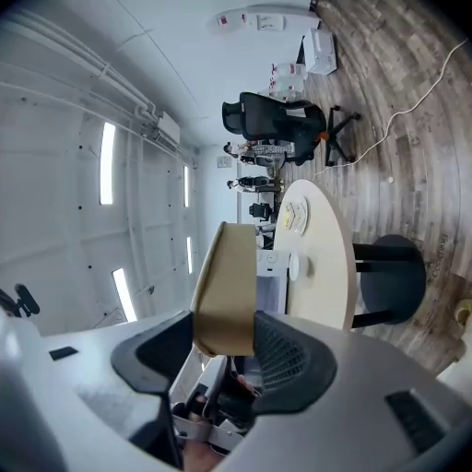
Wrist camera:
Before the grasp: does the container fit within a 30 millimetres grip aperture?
nope
